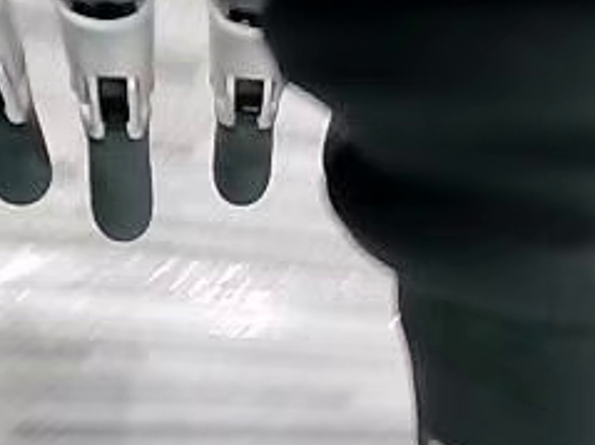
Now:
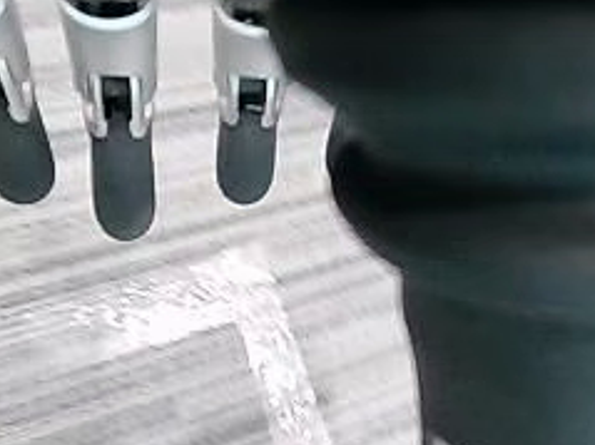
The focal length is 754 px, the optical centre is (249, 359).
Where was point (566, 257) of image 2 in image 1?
on the gripper
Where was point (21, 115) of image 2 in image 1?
on the gripper
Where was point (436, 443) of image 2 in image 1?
on the gripper
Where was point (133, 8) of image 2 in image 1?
on the gripper
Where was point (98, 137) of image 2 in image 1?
on the gripper
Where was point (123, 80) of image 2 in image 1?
on the gripper
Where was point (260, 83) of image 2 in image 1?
on the gripper
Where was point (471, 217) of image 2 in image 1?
on the gripper
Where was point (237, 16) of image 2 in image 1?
on the gripper
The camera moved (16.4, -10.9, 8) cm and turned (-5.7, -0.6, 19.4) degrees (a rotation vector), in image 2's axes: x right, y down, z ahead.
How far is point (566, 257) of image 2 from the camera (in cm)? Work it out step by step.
Same point in image 1: it moves with the camera, so can't triangulate
Estimated depth ≈ 6.0 cm
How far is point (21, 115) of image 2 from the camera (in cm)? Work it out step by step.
Same point in image 1: it moves with the camera, so can't triangulate
Estimated depth ≈ 15.1 cm
